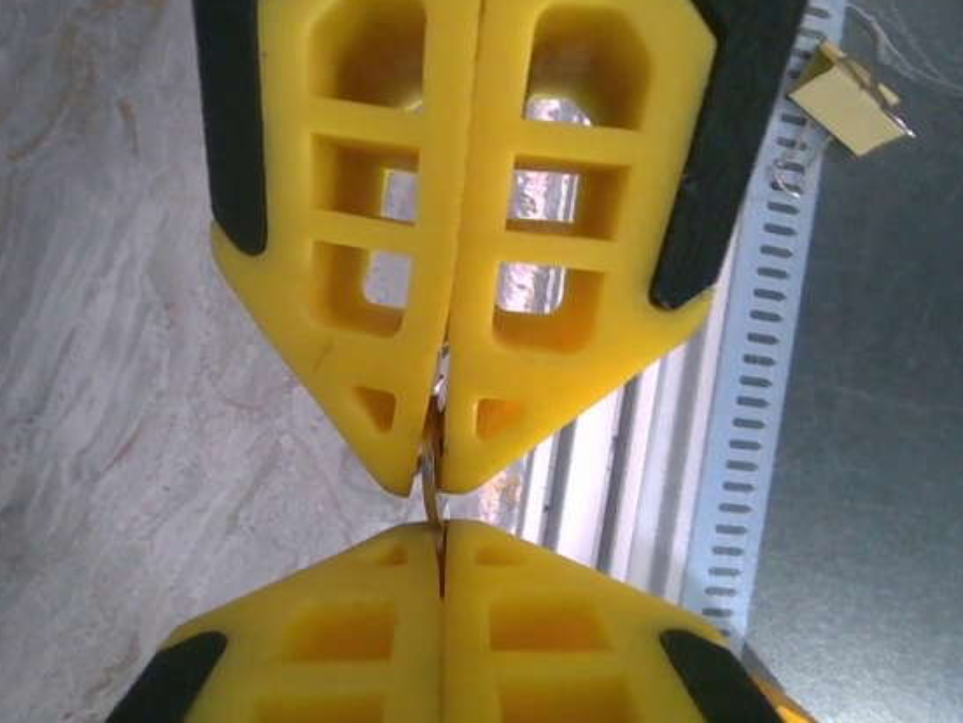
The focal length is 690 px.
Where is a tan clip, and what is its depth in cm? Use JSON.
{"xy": [846, 97], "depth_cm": 32.2}
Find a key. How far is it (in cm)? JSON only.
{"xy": [431, 496], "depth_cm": 8.3}
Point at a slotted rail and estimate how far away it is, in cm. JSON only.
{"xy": [755, 410], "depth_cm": 34.5}
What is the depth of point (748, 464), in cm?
34.6
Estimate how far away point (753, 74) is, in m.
0.057
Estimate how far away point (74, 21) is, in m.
0.282
